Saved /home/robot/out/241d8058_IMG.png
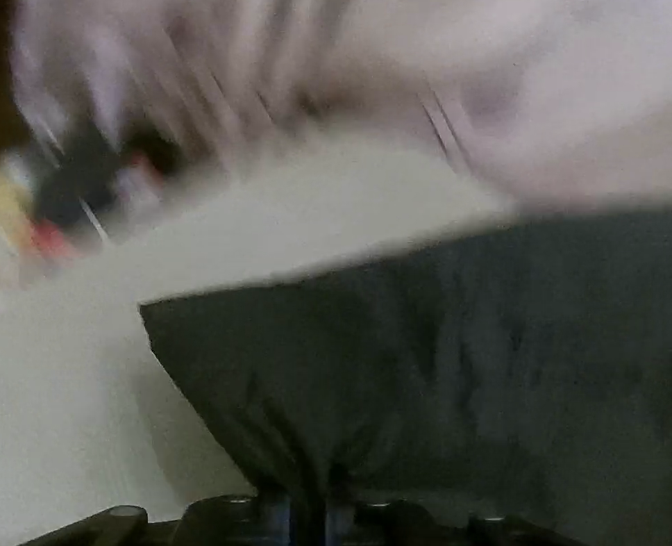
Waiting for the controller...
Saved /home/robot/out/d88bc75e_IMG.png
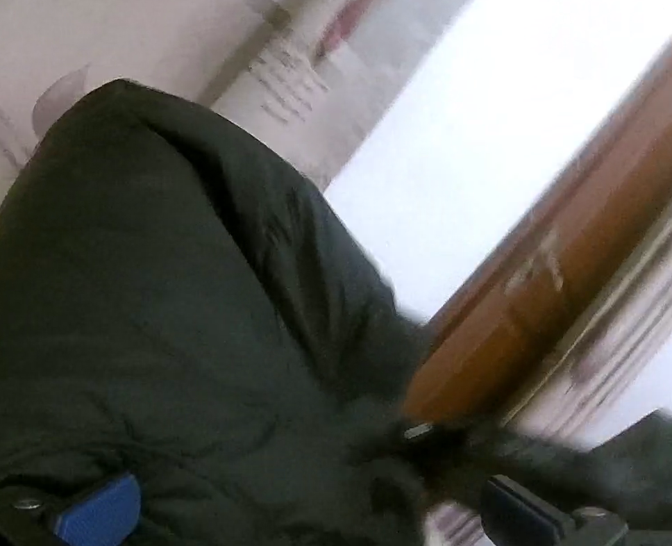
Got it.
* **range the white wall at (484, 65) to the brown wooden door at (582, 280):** 69.5 centimeters
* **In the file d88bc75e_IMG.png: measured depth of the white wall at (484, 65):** 77.2 centimeters
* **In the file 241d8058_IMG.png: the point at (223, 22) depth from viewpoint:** 54.0 centimeters
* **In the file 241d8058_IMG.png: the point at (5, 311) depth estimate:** 18.4 centimeters
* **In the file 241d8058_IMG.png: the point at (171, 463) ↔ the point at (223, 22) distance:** 52.6 centimeters
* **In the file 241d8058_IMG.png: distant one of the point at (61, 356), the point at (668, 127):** the point at (668, 127)
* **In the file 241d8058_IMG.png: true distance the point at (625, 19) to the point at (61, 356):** 56.5 centimeters
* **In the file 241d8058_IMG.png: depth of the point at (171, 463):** 16.4 centimeters
